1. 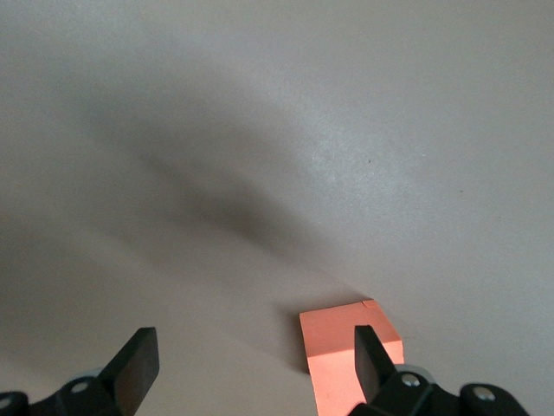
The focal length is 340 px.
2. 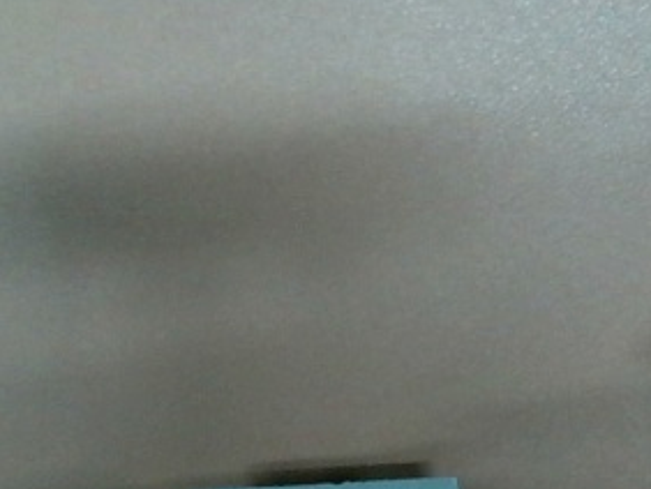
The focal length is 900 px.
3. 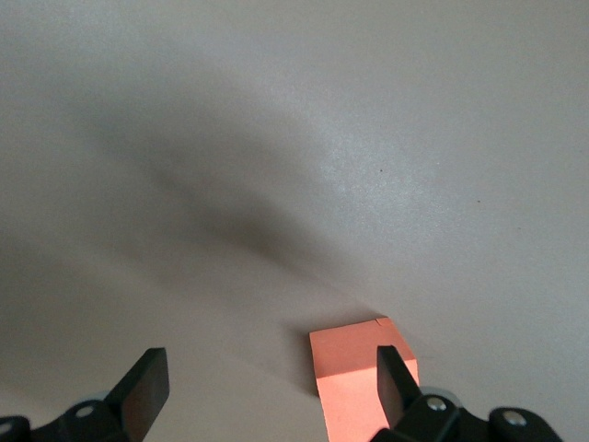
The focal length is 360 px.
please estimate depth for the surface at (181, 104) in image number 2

About 194 mm.

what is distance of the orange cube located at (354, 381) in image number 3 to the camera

About 214 mm.

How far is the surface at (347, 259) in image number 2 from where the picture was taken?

About 197 mm.

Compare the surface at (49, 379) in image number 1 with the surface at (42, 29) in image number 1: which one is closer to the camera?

The surface at (42, 29) in image number 1.

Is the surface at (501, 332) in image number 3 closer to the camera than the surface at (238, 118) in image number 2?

No.

